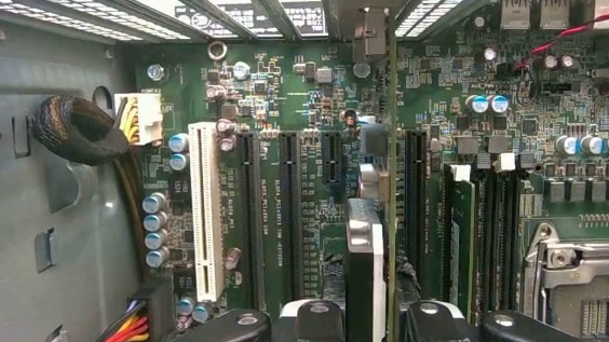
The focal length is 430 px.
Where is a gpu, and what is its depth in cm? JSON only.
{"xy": [365, 284], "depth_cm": 12.2}
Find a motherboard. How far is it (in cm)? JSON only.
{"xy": [302, 94], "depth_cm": 20.8}
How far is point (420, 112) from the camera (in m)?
0.209
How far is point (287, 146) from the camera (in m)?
0.208
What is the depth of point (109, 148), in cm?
16.1
